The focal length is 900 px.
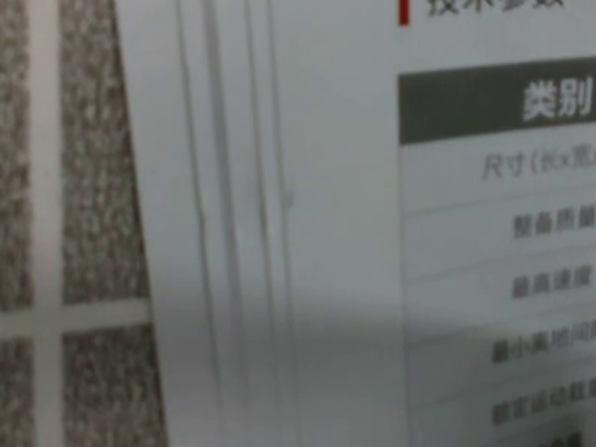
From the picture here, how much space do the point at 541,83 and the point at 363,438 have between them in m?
0.044

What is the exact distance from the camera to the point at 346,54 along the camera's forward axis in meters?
0.087

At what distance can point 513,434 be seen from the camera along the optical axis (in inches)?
4.16

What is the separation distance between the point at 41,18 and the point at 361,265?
39mm

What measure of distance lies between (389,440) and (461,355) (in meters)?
0.012

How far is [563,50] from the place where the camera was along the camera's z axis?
0.095m

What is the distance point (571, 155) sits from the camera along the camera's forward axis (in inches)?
3.88

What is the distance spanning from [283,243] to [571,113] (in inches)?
1.34

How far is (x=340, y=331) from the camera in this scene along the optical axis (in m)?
0.097

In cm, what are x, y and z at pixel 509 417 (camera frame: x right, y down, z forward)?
(2.4, 2.2, 10.4)

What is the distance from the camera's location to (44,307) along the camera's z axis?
86 millimetres

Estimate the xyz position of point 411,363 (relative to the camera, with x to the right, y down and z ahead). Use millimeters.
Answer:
(12, 15, 98)

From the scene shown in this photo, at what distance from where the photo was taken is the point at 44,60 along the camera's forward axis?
0.082 metres

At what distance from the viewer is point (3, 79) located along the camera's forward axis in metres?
0.081

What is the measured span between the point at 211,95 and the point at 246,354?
27mm

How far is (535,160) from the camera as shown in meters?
0.097

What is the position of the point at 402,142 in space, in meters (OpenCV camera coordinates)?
(0.011, -0.008, 0.091)
